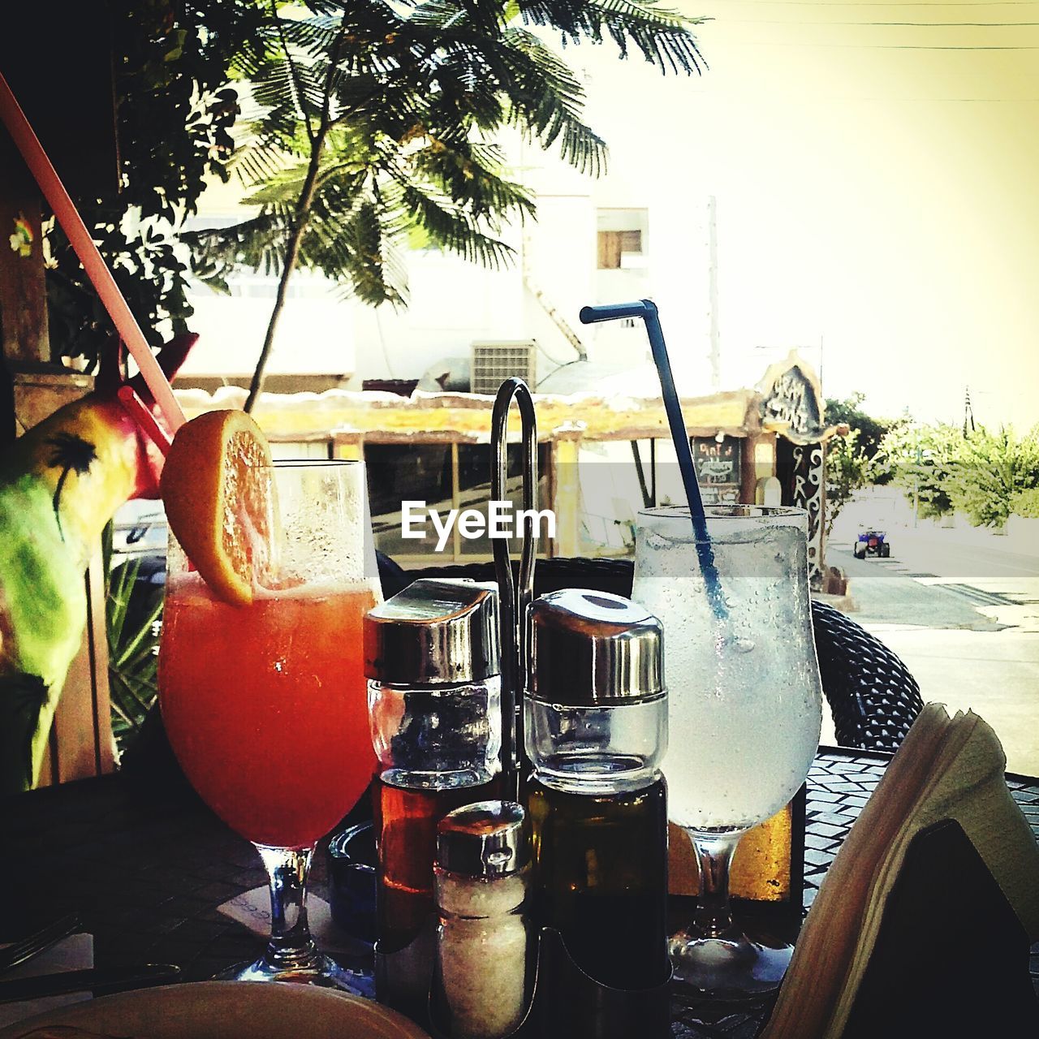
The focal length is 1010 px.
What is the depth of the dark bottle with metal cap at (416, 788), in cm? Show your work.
Opposite edges: (408, 587), (424, 1022)
Real size ≈ 18.0 cm
Size in the image = √((424 − 408)² + (1022 − 587)²) = 435 px
Depth = focal length × real size / size in the image = 1010 × 18.0 / 435 = 41.8 cm
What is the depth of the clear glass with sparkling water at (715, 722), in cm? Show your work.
Opposite edges: (714, 507), (757, 993)
Real size ≈ 24.6 cm
Size in the image = √((757 − 714)² + (993 − 507)²) = 488 px
Depth = focal length × real size / size in the image = 1010 × 24.6 / 488 = 50.9 cm
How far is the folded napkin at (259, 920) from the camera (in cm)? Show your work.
Opposite edges: (225, 916), (365, 945)
Real size ≈ 7.9 cm
Size in the image = √((365 − 225)² + (945 − 916)²) = 143 px
Depth = focal length × real size / size in the image = 1010 × 7.9 / 143 = 55.8 cm
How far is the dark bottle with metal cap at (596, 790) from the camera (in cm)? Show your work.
Opposite edges: (599, 591), (601, 983)
Real size ≈ 15.8 cm
Size in the image = √((601 − 599)² + (983 − 591)²) = 392 px
Depth = focal length × real size / size in the image = 1010 × 15.8 / 392 = 40.7 cm
